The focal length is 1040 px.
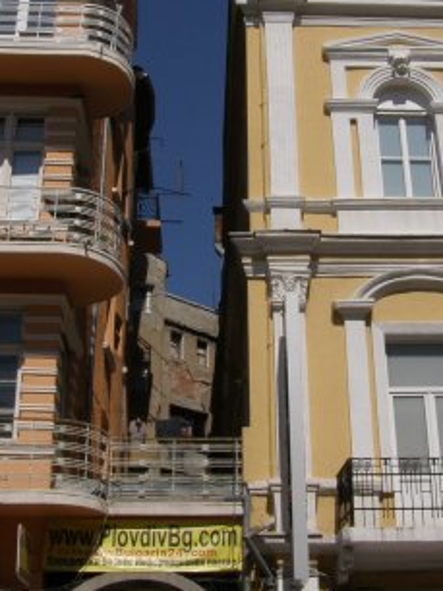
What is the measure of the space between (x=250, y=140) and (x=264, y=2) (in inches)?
112

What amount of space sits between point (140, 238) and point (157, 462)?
16.9 metres

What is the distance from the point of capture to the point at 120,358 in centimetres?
2787

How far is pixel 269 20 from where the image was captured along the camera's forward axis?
64.3 feet

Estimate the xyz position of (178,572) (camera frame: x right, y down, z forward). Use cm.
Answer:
(-62, 409, 1598)

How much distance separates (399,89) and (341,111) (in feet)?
4.62

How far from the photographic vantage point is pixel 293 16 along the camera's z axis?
64.4 ft

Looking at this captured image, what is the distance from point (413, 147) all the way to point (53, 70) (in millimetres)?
6792

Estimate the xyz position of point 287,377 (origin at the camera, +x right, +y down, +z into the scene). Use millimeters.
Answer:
(999, 1230, 15931)

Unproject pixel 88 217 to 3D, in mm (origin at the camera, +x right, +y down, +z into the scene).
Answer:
(-2458, -1447, 19144)

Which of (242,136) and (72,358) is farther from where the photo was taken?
(242,136)

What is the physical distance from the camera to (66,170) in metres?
17.8

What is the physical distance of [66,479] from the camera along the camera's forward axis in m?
16.0

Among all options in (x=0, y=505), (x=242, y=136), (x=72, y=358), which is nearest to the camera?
(x=0, y=505)

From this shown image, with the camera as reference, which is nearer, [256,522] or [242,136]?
[256,522]

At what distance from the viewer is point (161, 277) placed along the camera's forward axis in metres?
43.5

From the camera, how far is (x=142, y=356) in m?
36.5

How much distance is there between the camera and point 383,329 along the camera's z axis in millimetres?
17420

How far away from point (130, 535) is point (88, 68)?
797cm

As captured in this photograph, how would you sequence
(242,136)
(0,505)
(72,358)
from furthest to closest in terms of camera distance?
(242,136), (72,358), (0,505)

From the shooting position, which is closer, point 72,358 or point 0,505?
point 0,505

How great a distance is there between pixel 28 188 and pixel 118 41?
11.2 ft

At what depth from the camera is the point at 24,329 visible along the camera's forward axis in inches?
666
